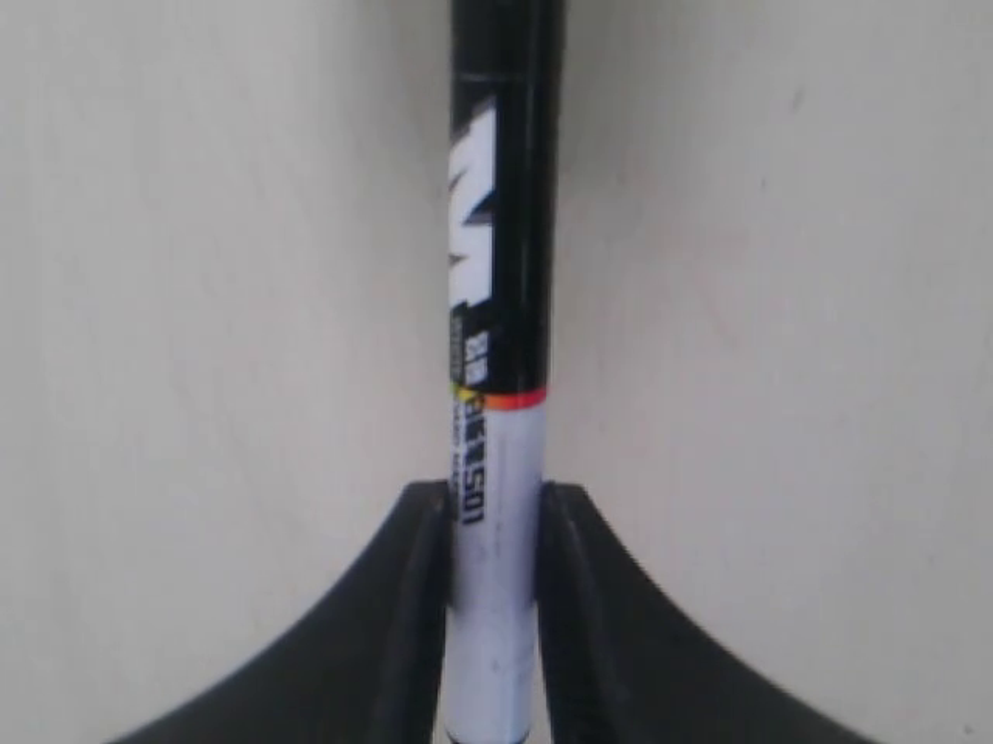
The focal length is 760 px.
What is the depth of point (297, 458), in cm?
17.3
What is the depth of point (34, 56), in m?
0.149
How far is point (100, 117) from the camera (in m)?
0.152
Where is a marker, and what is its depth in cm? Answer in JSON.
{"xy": [505, 39], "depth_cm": 8.7}
